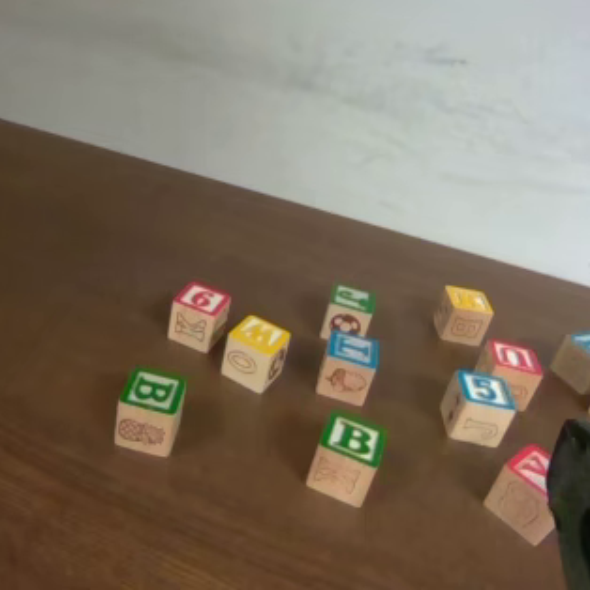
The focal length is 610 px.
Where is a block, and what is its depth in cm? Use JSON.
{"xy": [346, 461], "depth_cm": 29.9}
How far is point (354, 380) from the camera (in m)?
0.369
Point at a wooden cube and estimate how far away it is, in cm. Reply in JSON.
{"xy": [149, 401], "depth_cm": 31.0}
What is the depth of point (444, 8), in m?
0.519
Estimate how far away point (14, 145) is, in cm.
66.6
